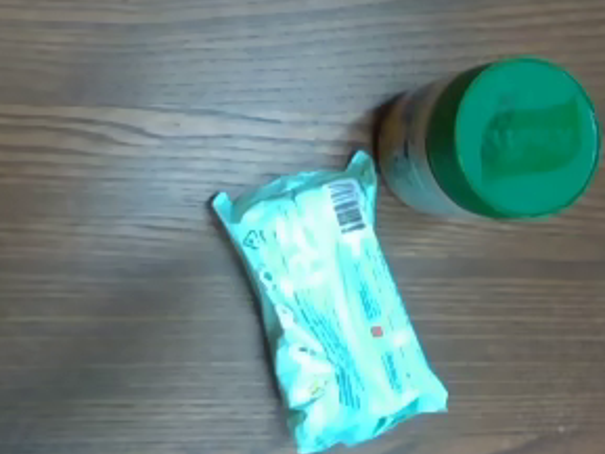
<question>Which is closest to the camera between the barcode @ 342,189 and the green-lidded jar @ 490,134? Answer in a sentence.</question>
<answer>Measured from the camera, the closer of the barcode @ 342,189 and the green-lidded jar @ 490,134 is the green-lidded jar.</answer>
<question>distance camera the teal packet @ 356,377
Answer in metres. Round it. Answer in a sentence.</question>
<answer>The teal packet @ 356,377 is at a depth of 0.31 m.</answer>
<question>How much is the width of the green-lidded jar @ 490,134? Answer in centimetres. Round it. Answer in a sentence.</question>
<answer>The green-lidded jar @ 490,134 is roughly 6 cm across.</answer>
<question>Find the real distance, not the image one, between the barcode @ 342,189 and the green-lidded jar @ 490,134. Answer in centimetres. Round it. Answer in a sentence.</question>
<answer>The estimated distance from the green-lidded jar @ 490,134 to the barcode @ 342,189 is 8 cm.</answer>
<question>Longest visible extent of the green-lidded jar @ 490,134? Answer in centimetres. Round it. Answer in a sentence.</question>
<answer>At full length, the green-lidded jar @ 490,134 measures close to 10 cm.</answer>
